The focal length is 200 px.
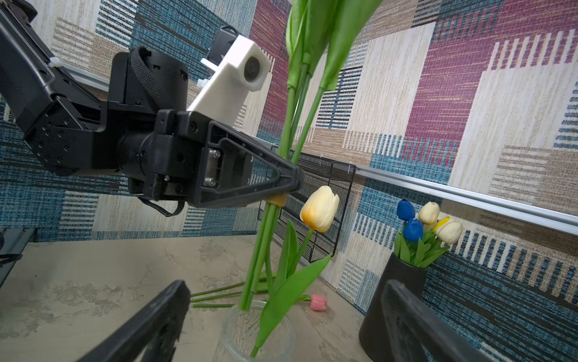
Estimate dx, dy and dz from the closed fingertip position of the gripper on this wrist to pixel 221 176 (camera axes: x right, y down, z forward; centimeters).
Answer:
(-5.1, -5.2, 6.9)

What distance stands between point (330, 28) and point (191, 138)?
0.128 metres

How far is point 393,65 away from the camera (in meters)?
0.646

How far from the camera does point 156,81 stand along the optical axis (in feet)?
0.662

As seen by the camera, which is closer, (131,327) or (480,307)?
(131,327)

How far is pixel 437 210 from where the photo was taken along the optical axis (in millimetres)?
421

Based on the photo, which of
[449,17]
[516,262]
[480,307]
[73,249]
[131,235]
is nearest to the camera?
[516,262]

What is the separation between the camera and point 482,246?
0.462 meters

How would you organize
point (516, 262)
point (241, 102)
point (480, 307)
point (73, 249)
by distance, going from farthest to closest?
1. point (73, 249)
2. point (480, 307)
3. point (516, 262)
4. point (241, 102)

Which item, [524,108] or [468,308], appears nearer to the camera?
[524,108]

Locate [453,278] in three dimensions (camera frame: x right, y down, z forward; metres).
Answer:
(0.406, 0.227, 0.492)

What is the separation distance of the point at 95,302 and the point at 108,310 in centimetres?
3.4

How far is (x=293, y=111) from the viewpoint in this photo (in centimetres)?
15.3

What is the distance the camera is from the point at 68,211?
57.0cm

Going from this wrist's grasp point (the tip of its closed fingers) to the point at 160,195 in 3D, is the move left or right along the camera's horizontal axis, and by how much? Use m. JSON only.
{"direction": "left", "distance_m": 0.092}

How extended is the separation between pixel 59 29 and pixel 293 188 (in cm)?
73.4

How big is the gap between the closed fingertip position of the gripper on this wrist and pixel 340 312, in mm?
578

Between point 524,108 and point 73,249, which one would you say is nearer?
point 524,108

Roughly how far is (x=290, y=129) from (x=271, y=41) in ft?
2.770

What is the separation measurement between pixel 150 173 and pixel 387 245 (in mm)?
642

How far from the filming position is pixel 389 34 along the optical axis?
0.668 m

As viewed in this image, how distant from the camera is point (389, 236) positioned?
1.996 feet

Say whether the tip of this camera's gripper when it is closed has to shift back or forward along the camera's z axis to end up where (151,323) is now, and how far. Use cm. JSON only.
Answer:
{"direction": "back", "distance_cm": 2.4}

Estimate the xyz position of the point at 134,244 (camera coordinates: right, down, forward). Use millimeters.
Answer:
(-444, 180, 593)

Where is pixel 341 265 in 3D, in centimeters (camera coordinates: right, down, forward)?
(19.2, 28.1, 70.3)

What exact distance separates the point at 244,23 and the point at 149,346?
3.001 ft

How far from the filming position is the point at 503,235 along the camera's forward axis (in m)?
0.439
